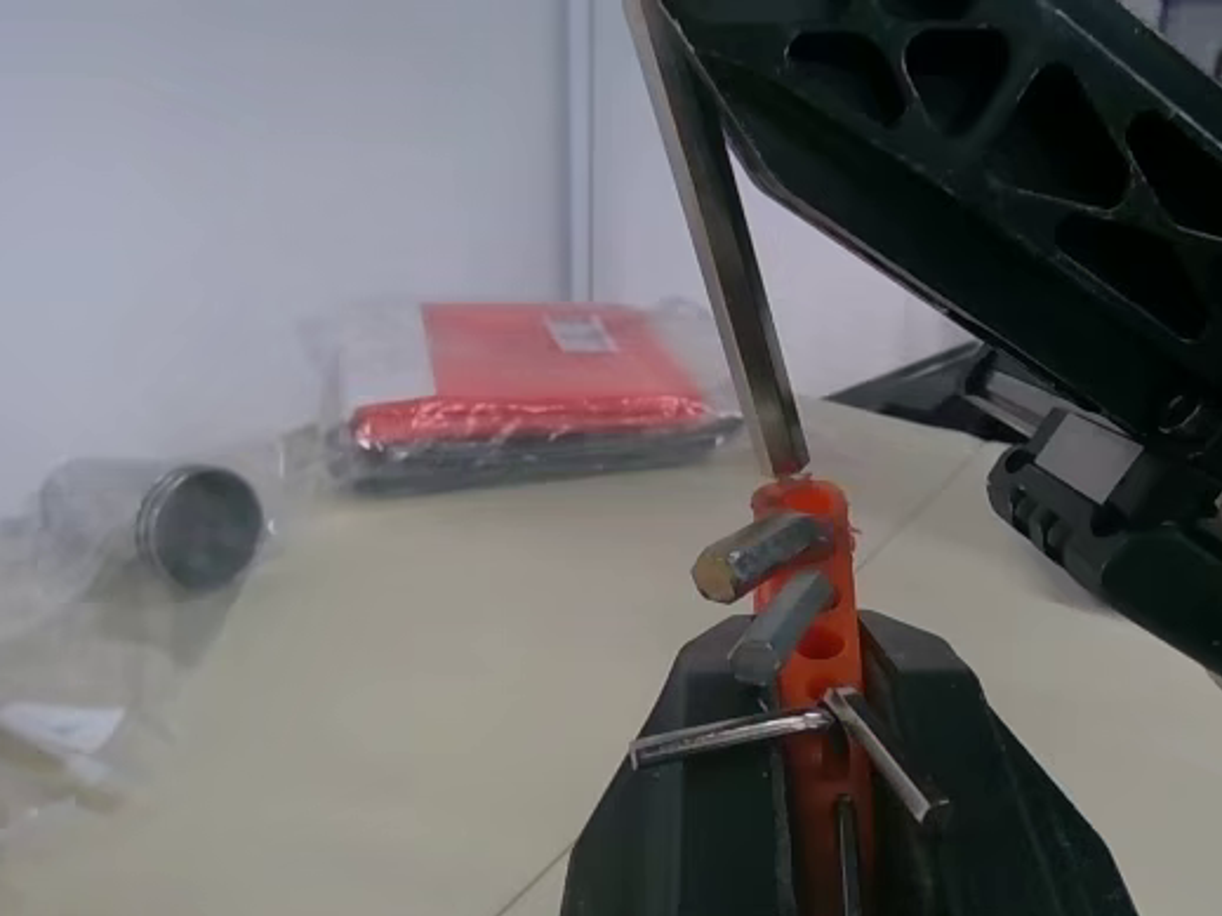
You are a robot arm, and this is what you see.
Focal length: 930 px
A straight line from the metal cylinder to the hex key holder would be 41.3 centimeters long.
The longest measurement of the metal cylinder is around 10.4 centimeters.
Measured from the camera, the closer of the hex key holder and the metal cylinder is the hex key holder.
